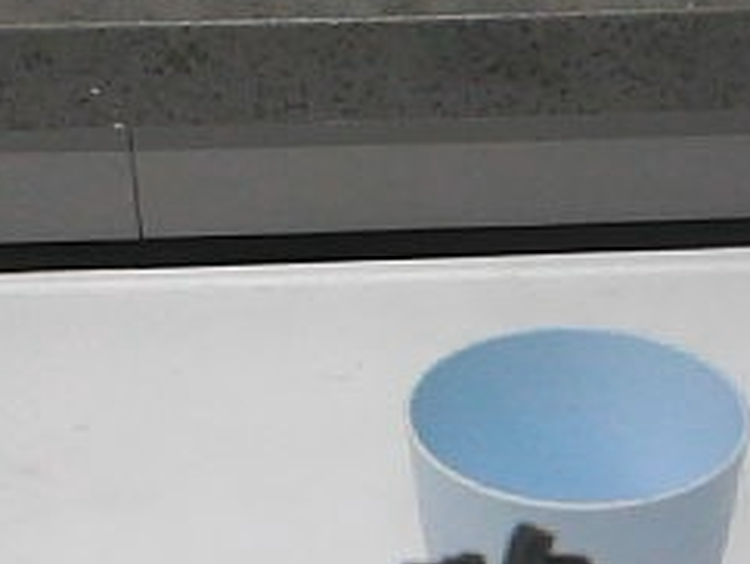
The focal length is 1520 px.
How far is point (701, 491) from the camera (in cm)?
31.7
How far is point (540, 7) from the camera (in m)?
0.549
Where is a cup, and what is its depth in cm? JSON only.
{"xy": [599, 438], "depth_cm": 37.6}
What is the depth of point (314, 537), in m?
0.430
